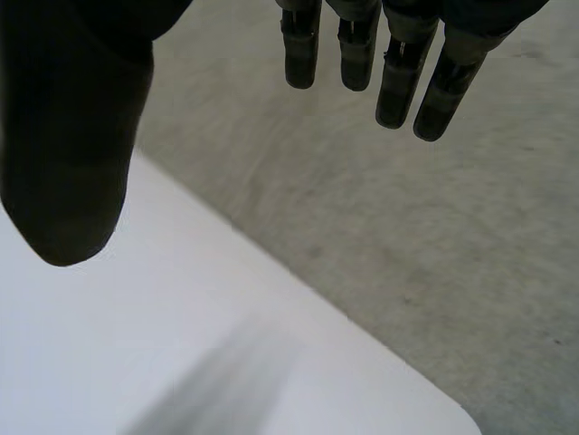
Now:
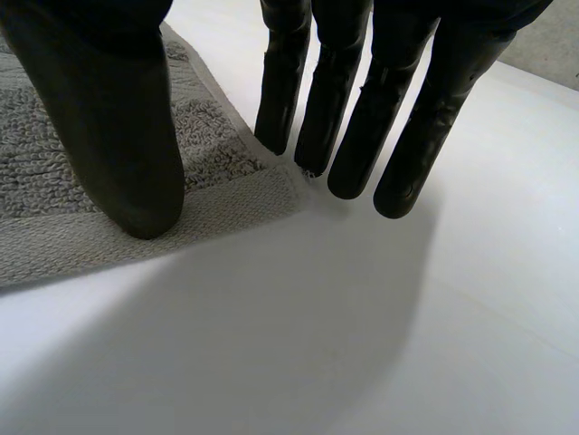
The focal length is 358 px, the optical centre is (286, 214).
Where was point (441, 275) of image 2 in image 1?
out of view
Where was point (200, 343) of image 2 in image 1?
out of view
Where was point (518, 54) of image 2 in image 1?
[342, 303]
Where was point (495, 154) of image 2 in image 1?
out of view
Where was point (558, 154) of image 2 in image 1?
out of view
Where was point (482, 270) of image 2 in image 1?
out of view
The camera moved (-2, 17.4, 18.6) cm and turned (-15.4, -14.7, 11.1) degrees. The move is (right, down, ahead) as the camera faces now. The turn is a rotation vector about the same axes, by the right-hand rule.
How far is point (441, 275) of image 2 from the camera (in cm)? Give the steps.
Match in image 1: out of view, so can't triangulate
Depth by eye ≈ 12.2 cm
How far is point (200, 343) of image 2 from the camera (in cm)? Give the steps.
Match in image 1: out of view, so can't triangulate
Depth by eye ≈ 8.3 cm
